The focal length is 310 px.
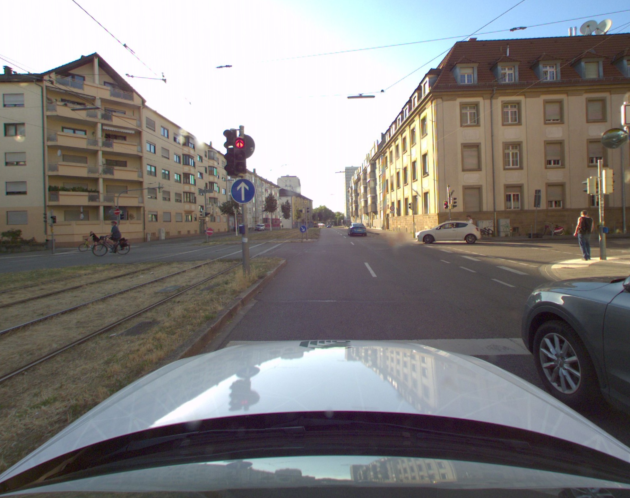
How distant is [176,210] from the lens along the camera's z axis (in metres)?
43.7

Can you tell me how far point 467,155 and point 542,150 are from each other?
5.80 meters

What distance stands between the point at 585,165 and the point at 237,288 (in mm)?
29600

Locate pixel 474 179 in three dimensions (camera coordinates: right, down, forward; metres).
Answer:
(12.84, -5.50, 24.26)

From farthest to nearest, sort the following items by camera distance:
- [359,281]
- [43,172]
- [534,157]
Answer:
[43,172] > [534,157] > [359,281]

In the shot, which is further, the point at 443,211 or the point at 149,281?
the point at 443,211

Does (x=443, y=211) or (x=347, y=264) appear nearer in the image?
(x=347, y=264)

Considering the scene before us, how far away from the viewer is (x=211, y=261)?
12354 mm

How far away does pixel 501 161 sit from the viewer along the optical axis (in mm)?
24016

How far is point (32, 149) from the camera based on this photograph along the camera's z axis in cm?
2946

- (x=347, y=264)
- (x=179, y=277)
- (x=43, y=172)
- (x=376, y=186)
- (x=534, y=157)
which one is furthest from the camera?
(x=376, y=186)

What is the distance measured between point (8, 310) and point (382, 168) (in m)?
44.4

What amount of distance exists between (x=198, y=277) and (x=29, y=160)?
32.6m

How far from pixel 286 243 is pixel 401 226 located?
707 inches

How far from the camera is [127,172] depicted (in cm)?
3270

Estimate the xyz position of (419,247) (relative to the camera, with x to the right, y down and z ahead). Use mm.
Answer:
(5818, -108, 17182)

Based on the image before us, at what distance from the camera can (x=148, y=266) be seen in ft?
38.5

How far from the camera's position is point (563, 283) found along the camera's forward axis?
2765mm

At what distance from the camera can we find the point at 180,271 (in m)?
9.91

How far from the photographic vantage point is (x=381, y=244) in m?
20.7

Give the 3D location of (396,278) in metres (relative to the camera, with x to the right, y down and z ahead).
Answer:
(2.20, 0.77, 8.34)

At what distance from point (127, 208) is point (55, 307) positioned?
3342 centimetres
